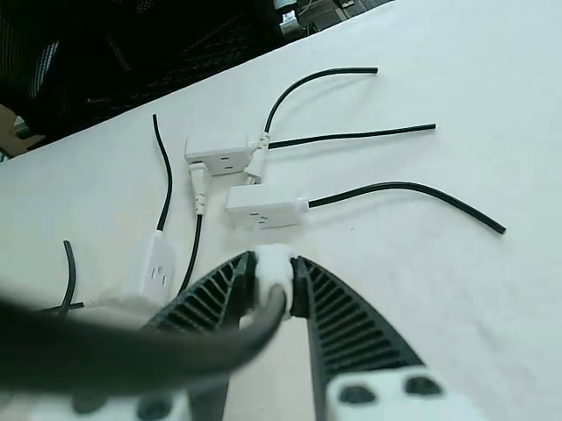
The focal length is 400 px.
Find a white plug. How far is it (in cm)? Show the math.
Pixel: (255, 206)
Edges: (226, 206), (307, 206)
Size in the image = 307 - 226 = 81 px
Physical size ~ 5.5 cm
Depth = focal length * physical size / size in the image = 400 * 5.5 / 81 = 27.2 cm
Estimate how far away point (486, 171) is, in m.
0.26
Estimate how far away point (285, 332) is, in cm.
24.1
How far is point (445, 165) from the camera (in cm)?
27.2
